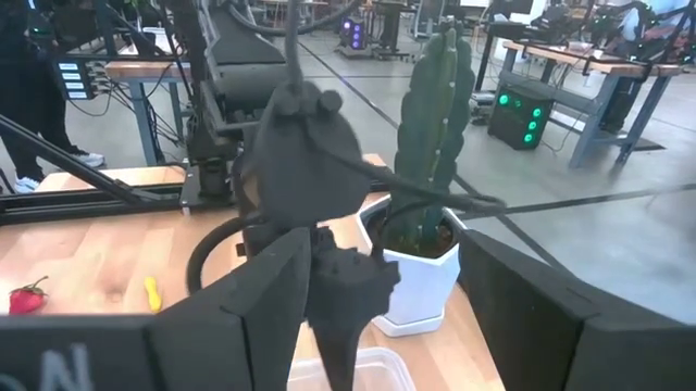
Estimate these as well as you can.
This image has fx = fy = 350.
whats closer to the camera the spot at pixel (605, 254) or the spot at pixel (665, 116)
The spot at pixel (605, 254)
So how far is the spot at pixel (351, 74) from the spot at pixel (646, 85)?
About 3.49 m
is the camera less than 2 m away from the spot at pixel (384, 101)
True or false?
False
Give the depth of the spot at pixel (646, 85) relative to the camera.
About 3.11 m
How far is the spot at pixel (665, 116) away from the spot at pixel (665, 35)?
About 2.13 m
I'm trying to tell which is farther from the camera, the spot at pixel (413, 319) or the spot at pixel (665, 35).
The spot at pixel (665, 35)
